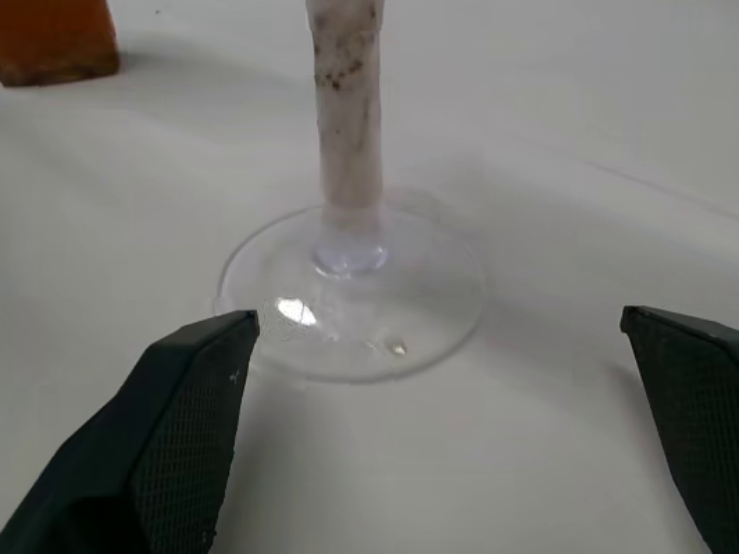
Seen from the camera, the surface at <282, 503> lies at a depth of 10.4 cm.
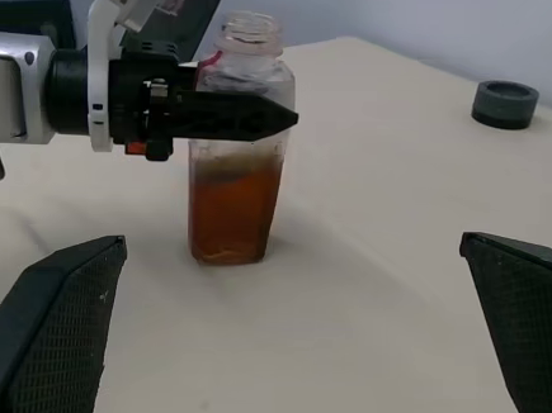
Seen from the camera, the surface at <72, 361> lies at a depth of 7.2 cm.
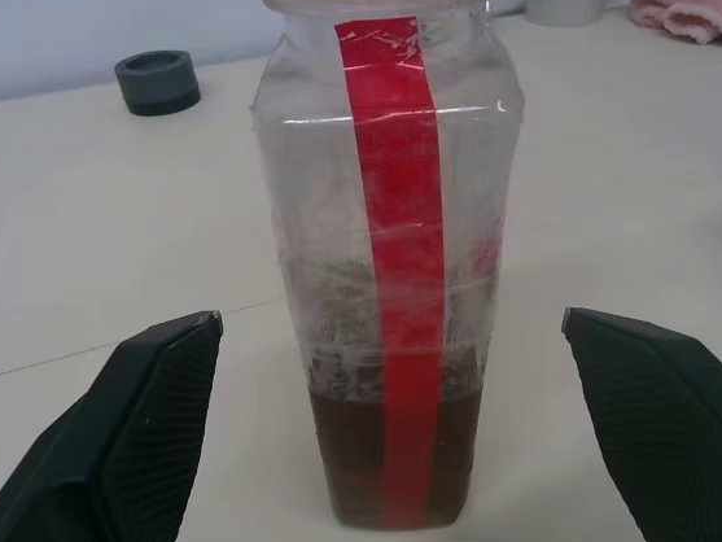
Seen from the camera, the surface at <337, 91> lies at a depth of 8.7 cm.
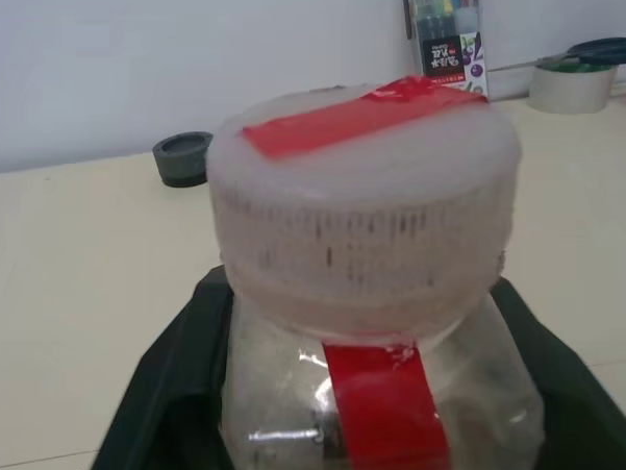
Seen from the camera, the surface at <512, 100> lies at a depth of 55.5 cm.
